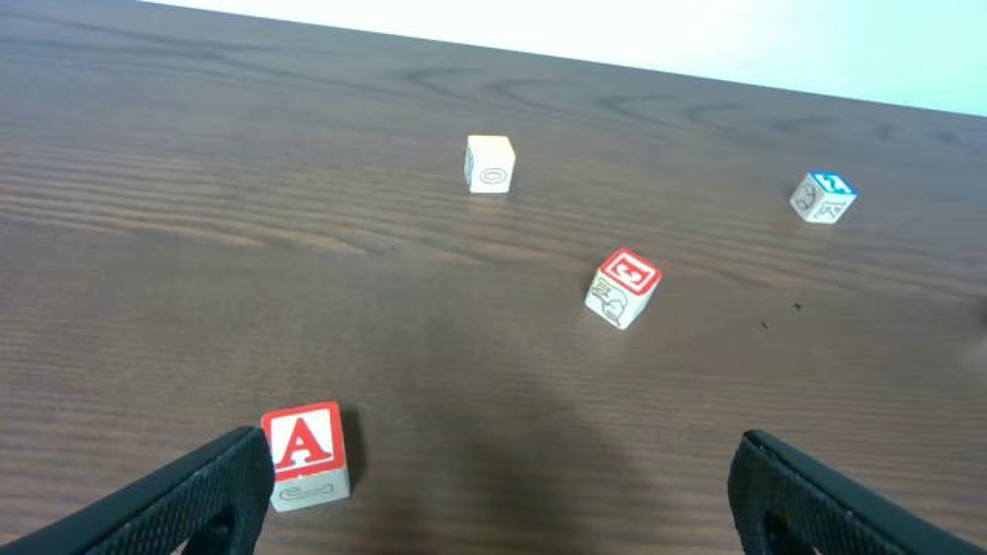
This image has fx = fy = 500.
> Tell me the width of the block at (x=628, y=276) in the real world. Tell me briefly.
That'd be about 3.3cm.
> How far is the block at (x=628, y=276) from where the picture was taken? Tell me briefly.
It's about 28.9cm away.
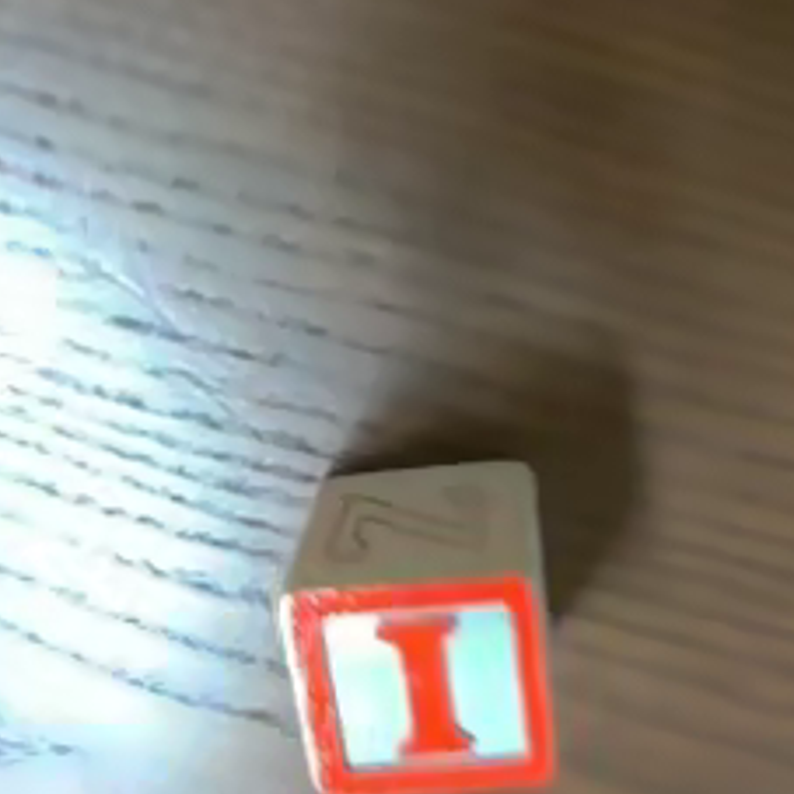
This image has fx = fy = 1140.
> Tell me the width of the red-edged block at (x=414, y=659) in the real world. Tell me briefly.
That'd be about 3.0cm.
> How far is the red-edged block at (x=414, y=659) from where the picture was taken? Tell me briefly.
It's about 13.4cm away.
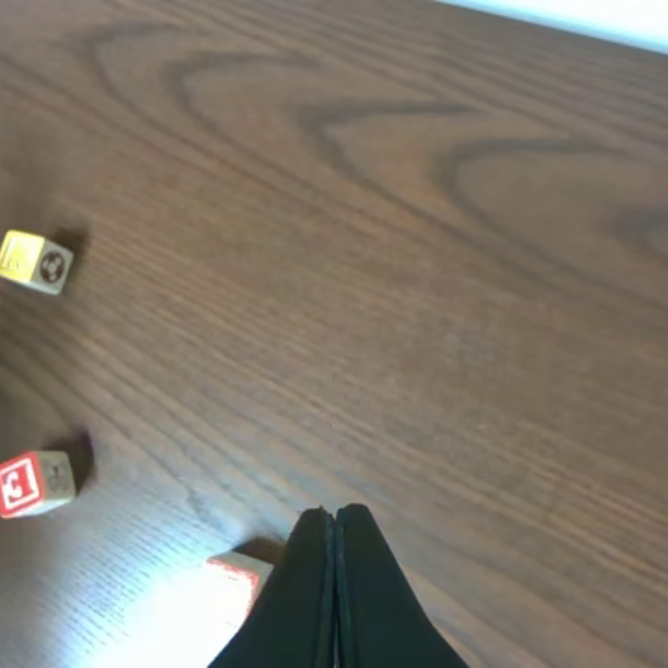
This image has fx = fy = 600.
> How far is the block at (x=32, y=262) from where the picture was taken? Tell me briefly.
It's about 37.4cm away.
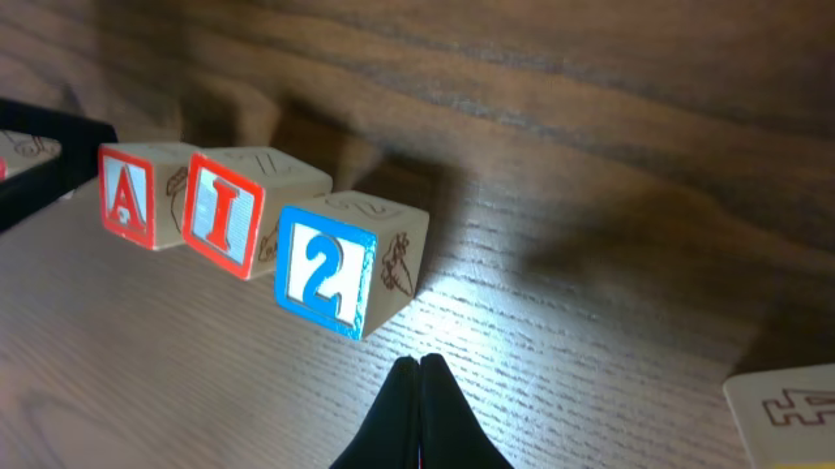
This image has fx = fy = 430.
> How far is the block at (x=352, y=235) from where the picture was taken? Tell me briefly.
It's about 10.0cm away.
